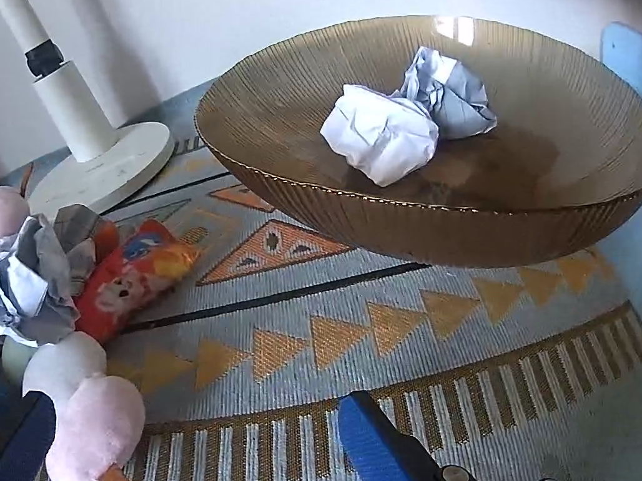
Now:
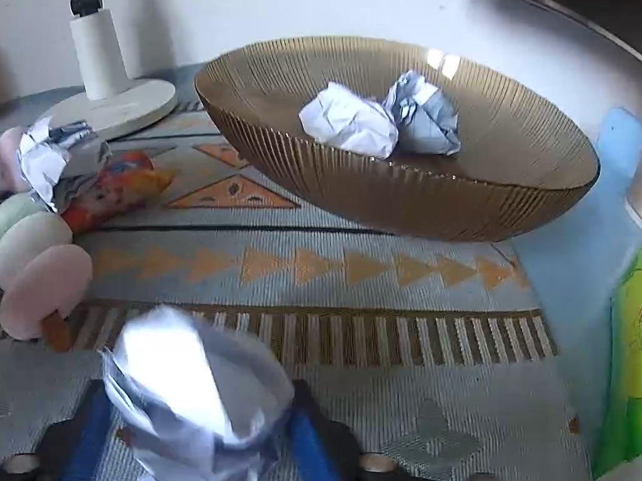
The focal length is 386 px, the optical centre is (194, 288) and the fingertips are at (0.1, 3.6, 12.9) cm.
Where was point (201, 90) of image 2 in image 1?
[205, 138]
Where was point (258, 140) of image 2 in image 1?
[288, 194]
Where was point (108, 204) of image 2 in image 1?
[135, 299]
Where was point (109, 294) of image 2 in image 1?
[167, 416]
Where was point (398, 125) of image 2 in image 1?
[432, 116]
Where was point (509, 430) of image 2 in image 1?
[624, 458]
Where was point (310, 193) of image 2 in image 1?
[363, 243]
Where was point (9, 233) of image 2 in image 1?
[33, 364]
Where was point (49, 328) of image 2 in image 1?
out of view
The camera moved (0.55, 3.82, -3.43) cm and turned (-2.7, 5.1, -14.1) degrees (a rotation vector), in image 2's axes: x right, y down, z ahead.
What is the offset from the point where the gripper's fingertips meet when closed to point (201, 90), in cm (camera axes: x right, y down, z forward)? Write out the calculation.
Same point in image 1: (205, 138)
Lens distortion: too large to triangulate
Estimated depth ≈ 20.1 cm
Right of the camera ≈ 0.4 cm
Down from the camera ≈ -11.4 cm
From the fingertips = (right, down, depth) - fingertips = (0.4, -11.4, 20.1) - (0.1, 3.6, 12.9) = (0.3, -15.0, 7.2) cm
Between the fingers? no
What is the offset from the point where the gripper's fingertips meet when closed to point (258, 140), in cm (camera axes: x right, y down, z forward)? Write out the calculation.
Same point in image 1: (288, 194)
Lens distortion: too large to triangulate
Estimated depth ≈ 15.7 cm
Right of the camera ≈ 2.8 cm
Down from the camera ≈ -6.4 cm
From the fingertips = (right, down, depth) - fingertips = (2.8, -6.4, 15.7) - (0.1, 3.6, 12.9) = (2.7, -10.0, 2.8) cm
Between the fingers? no
